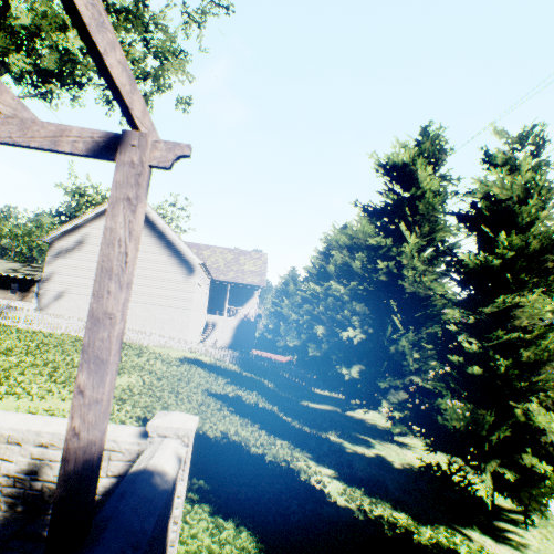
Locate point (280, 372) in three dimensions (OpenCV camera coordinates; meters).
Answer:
(0.16, 5.81, 21.31)

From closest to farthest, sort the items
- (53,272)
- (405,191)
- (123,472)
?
(123,472) → (405,191) → (53,272)

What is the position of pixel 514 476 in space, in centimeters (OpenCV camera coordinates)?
(464, 391, 700)

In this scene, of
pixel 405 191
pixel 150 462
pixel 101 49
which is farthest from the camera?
pixel 405 191

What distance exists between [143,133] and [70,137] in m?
0.43

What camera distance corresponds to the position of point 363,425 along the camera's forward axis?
14.9 m

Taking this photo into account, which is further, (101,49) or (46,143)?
(46,143)

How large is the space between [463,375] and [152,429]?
307 inches

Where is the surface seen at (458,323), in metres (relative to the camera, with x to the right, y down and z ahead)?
(4.76, 1.24, 9.51)

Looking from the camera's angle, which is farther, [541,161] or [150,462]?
[541,161]

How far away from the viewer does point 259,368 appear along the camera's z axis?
2141 centimetres

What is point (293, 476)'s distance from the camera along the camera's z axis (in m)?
7.30

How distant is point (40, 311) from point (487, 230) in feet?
84.1

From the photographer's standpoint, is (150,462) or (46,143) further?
(150,462)

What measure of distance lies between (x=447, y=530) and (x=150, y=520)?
7219mm

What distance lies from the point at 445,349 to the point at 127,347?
15.9 meters

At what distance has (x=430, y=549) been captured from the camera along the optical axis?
605 centimetres

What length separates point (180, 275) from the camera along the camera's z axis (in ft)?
79.9

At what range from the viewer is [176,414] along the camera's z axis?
3525mm

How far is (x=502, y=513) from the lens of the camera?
8256mm

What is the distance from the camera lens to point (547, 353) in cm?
745

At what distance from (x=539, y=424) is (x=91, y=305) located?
8599 millimetres

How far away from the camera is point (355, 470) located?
943 cm
